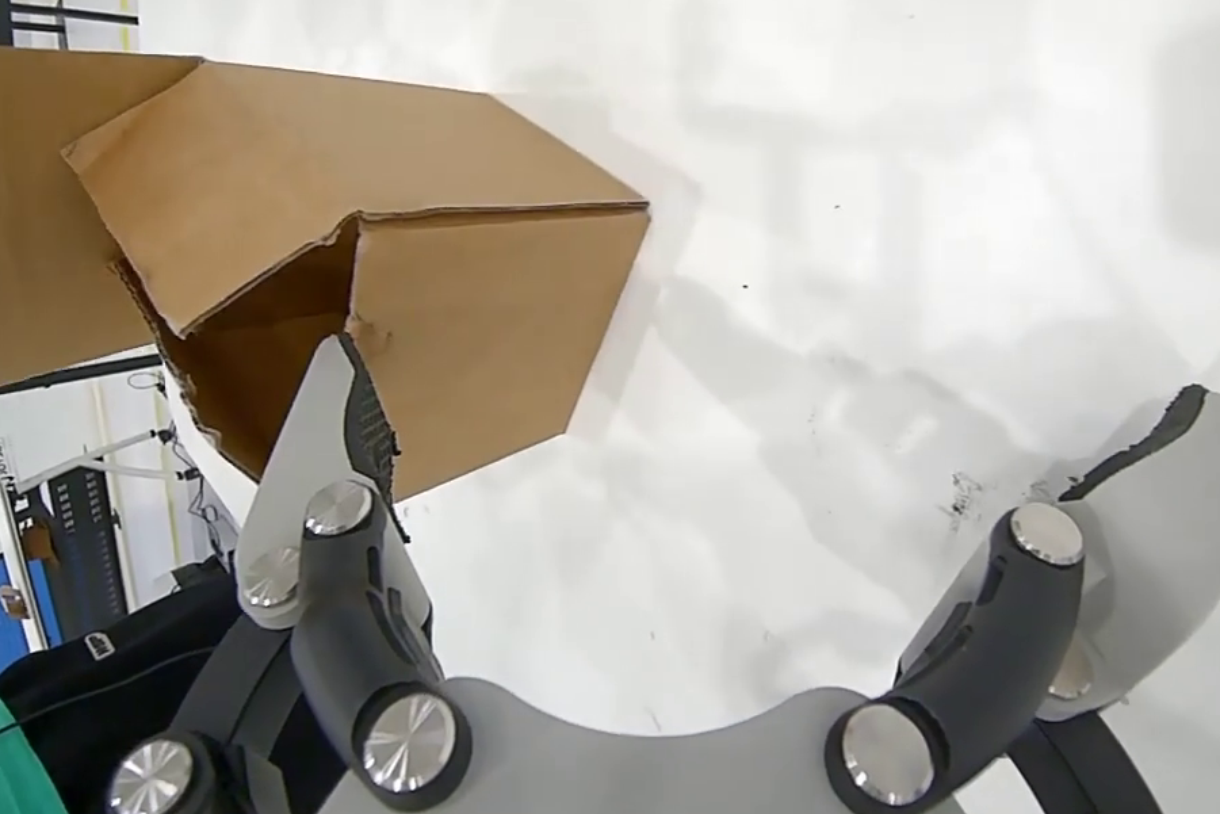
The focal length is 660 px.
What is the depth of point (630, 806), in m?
0.055
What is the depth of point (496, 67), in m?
0.208
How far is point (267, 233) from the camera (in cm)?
11.4
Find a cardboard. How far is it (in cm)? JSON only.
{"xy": [402, 222], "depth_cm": 12.1}
